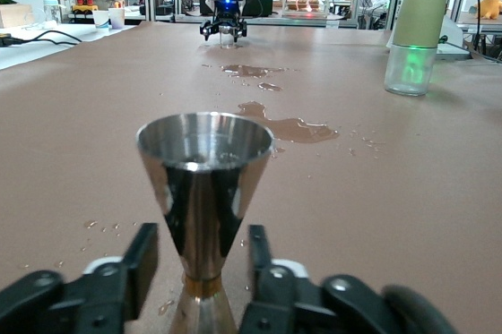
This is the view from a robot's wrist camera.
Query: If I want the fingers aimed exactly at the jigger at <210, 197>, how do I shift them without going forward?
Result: Right by 0.6 cm and up by 4.4 cm
